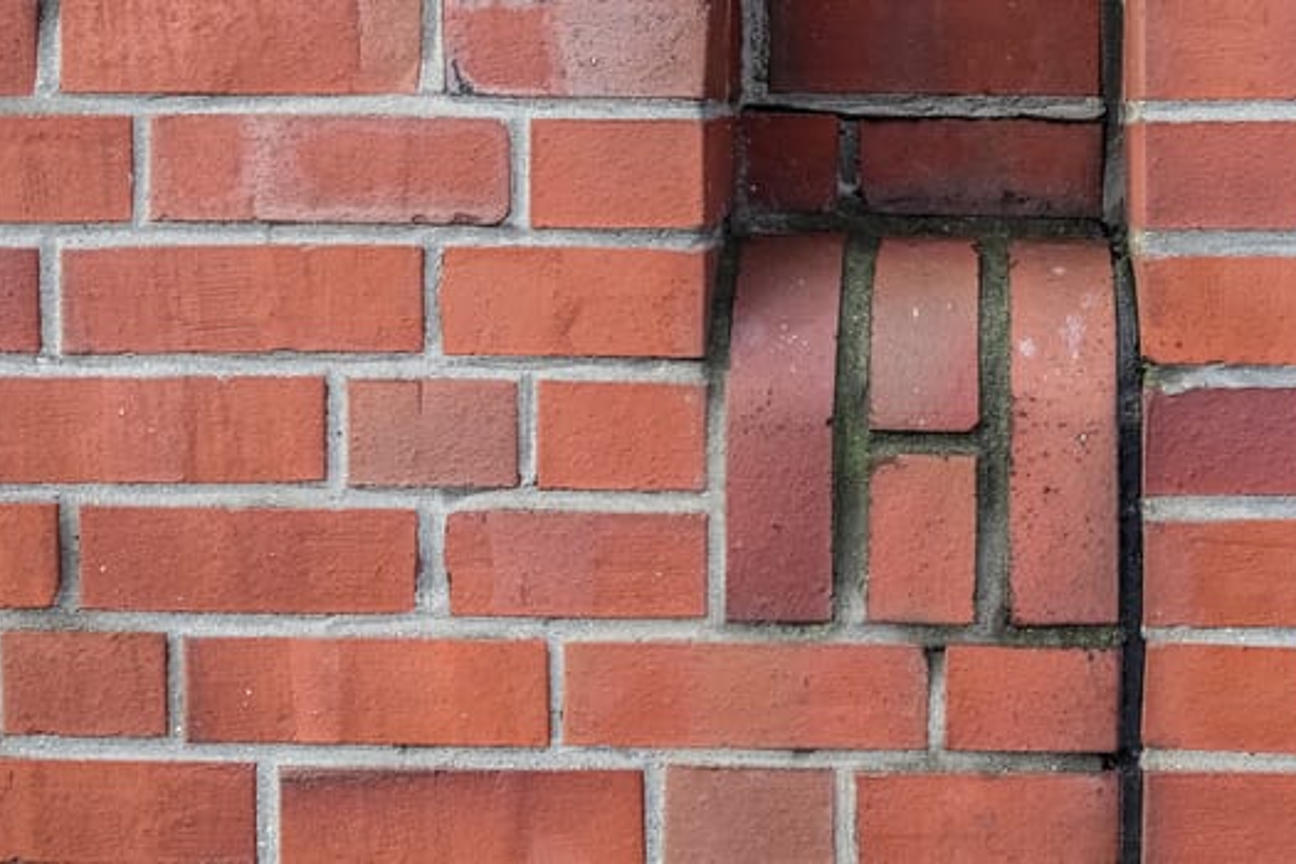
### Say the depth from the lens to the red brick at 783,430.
Roughly 178 centimetres.

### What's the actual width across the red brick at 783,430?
Roughly 6 centimetres.

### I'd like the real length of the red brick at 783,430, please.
Roughly 24 centimetres.

